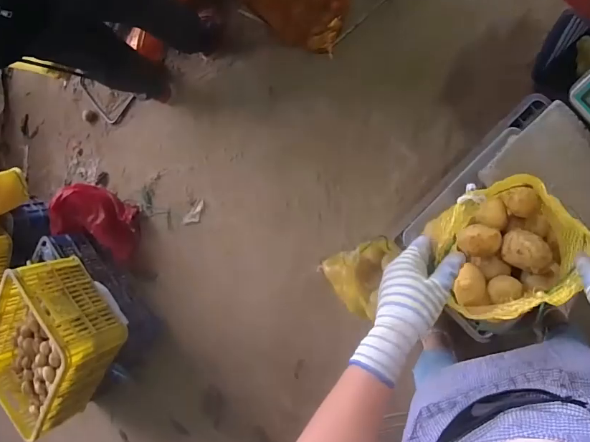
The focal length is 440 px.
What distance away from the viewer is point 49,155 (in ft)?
5.736

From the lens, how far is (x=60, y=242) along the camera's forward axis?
4.722 ft

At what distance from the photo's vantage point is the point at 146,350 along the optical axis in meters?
1.510

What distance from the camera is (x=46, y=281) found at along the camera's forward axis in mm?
1155

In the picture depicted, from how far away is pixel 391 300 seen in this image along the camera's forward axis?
1.359 ft

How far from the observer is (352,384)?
383 mm

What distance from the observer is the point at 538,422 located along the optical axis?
0.346 metres

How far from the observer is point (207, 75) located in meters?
1.402

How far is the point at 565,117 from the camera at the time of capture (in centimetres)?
59.3
